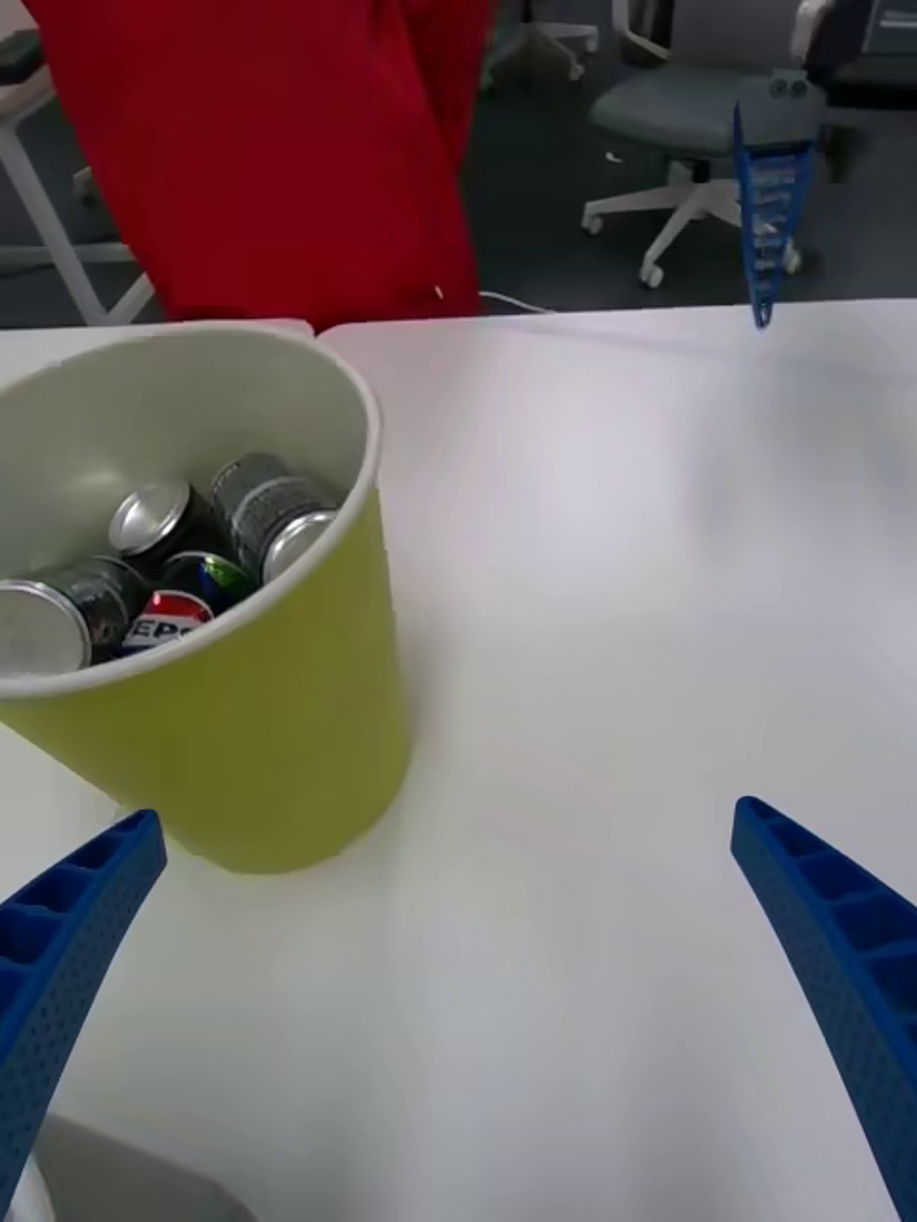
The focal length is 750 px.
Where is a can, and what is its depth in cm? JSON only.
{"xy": [266, 516], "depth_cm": 32.0}
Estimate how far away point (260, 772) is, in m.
0.31
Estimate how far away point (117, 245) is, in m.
2.51
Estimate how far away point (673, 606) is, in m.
0.50
